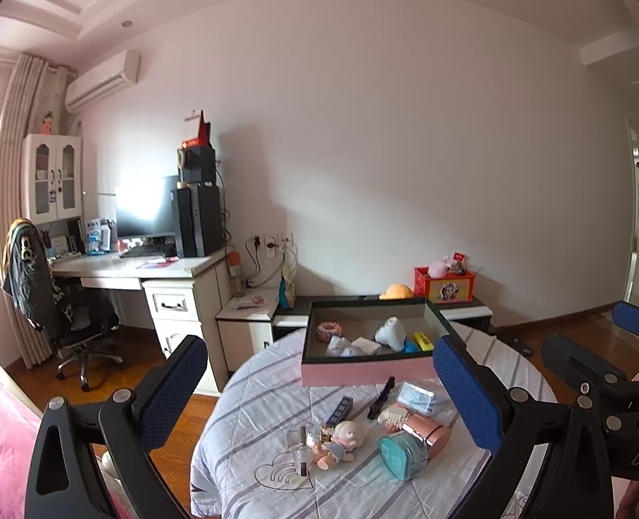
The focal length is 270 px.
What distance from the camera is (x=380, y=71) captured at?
1.376 m

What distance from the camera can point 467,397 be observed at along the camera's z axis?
0.245 ft

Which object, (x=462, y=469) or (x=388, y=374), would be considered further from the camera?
(x=388, y=374)

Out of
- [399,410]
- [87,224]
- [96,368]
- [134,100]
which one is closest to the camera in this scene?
[399,410]

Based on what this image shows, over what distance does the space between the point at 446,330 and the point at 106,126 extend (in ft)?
8.279

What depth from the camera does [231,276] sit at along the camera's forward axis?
5.018ft

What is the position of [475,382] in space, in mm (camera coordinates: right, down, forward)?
(51, 40, 72)

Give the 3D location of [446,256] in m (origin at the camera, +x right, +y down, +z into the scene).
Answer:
(0.724, -0.017, 1.446)

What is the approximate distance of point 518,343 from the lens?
1.519 m

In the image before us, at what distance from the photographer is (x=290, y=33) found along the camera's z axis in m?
1.332

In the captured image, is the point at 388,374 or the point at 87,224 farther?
the point at 87,224

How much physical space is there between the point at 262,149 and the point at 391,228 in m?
0.903

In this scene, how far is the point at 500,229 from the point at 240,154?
1.746 meters

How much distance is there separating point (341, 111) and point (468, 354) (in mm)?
1640

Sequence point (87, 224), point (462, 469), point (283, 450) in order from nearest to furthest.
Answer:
1. point (462, 469)
2. point (283, 450)
3. point (87, 224)

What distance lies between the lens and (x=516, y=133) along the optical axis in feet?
4.561

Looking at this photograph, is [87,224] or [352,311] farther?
[87,224]

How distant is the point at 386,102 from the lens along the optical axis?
4.659 feet

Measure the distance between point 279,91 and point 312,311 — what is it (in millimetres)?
1424

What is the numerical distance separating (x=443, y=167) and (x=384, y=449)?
5.277 feet

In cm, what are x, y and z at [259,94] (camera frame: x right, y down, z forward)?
(-36.7, -101.9, 143.9)

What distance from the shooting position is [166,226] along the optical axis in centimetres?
148.0

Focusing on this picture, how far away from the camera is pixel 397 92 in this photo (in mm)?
1402
